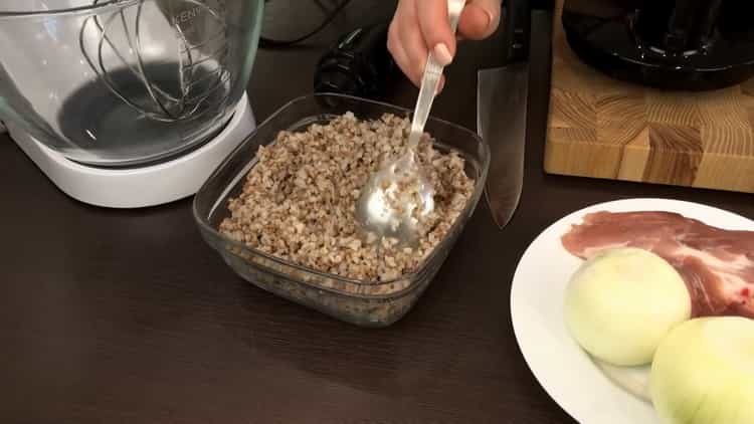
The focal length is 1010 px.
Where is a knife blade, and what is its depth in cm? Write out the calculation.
Location: (503, 135)
Edge pixels: (503, 66), (503, 227)
Span in pixels = 227 - 66 = 161 px
True span ~ 13.9 cm
Distance from the camera = focal length * true span / span in pixels = 1010 * 13.9 / 161 = 87.2 cm
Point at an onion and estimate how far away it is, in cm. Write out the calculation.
Location: (624, 304)
Edge pixels: (570, 332), (681, 277)
Span in pixels = sqrt((681 - 570)**2 + (332 - 277)**2) = 124 px
True span ~ 8.0 cm
Distance from the camera = focal length * true span / span in pixels = 1010 * 8.0 / 124 = 65.2 cm
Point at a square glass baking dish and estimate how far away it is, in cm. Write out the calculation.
Location: (312, 280)
Edge pixels: (197, 222), (473, 212)
Span in pixels = sqrt((473 - 197)**2 + (222 - 212)**2) = 276 px
True span ~ 19.5 cm
Distance from the camera = focal length * true span / span in pixels = 1010 * 19.5 / 276 = 71.4 cm
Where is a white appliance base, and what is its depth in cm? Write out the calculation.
Location: (145, 177)
Edge pixels: (50, 179), (255, 127)
Span in pixels = sqrt((255 - 50)**2 + (179 - 127)**2) = 211 px
True span ~ 17.0 cm
Distance from the camera = focal length * true span / span in pixels = 1010 * 17.0 / 211 = 81.4 cm
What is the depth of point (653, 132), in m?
0.82
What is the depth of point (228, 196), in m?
0.79
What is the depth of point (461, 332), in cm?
72.0
